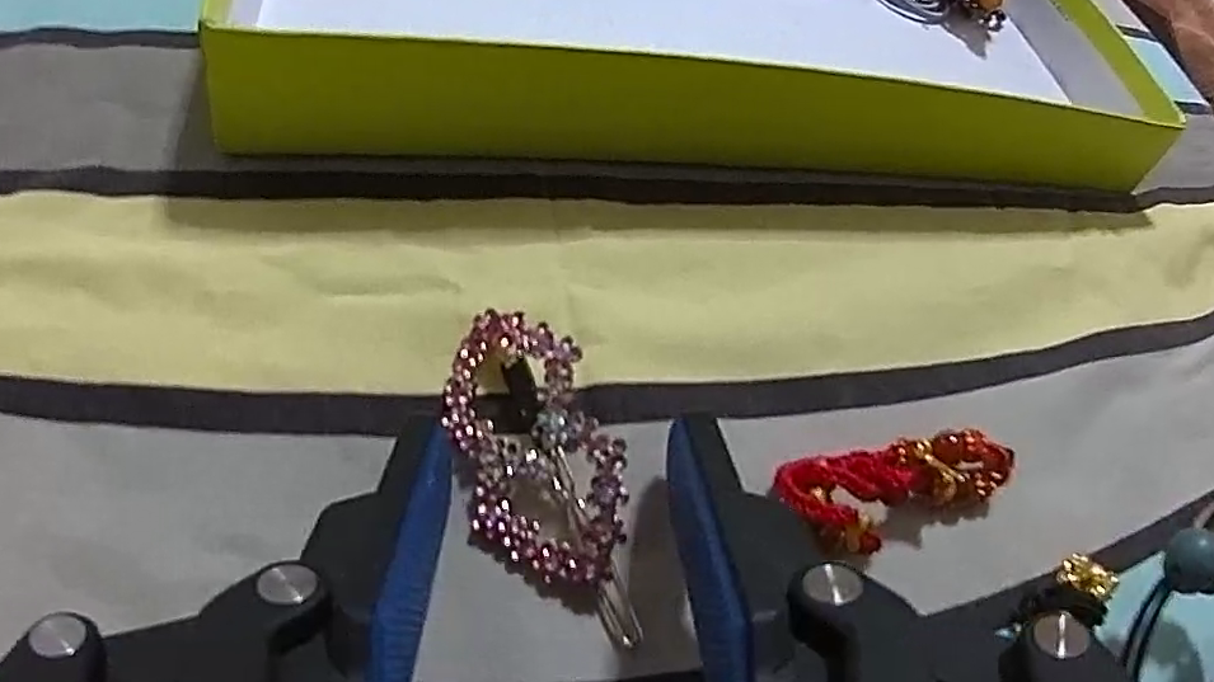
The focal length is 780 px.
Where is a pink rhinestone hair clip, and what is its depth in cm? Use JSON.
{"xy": [534, 480], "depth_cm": 12.3}
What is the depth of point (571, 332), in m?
0.143
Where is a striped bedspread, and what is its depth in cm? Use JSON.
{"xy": [56, 277], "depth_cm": 13.0}
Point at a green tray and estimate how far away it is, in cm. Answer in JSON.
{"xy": [669, 112], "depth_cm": 16.0}
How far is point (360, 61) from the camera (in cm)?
14.1
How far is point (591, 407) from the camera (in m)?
0.134
